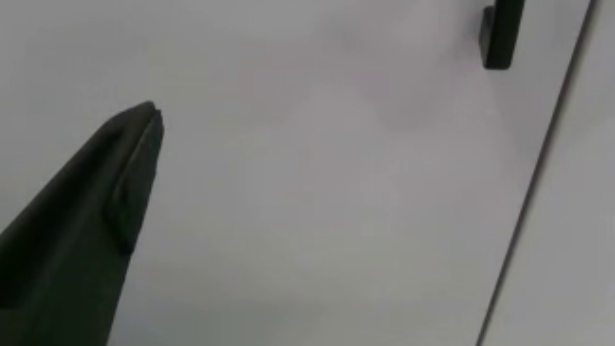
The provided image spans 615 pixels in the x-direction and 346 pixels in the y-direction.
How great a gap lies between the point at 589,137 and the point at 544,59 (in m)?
0.057

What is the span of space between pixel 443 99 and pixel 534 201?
0.299ft

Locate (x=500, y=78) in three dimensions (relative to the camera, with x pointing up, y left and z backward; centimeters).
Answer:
(4.4, -9.0, -27.8)

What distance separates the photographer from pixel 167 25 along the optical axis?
0.931 ft

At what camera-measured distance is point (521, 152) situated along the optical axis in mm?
310

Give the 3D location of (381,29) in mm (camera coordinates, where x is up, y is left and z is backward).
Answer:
(64, -33, -268)

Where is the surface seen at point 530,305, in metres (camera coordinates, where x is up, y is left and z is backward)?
(-0.091, -0.153, -0.417)

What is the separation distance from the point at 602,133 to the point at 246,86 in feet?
0.579

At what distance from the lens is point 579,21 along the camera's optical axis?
249mm

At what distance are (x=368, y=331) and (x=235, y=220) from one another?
15.4cm

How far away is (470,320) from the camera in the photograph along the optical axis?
44.3cm

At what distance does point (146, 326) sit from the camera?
0.516 m

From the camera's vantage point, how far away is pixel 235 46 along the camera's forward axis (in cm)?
28.7

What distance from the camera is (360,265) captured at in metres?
0.409

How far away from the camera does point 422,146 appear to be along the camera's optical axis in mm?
318

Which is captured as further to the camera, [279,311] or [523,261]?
[279,311]

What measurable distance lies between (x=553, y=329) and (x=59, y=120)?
1.165 ft

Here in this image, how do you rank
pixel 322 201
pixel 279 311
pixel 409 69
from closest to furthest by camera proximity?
pixel 409 69, pixel 322 201, pixel 279 311

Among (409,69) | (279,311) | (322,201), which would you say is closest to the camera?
(409,69)

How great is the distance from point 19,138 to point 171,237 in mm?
110

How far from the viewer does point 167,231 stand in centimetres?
40.9

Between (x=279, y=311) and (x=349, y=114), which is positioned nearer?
(x=349, y=114)
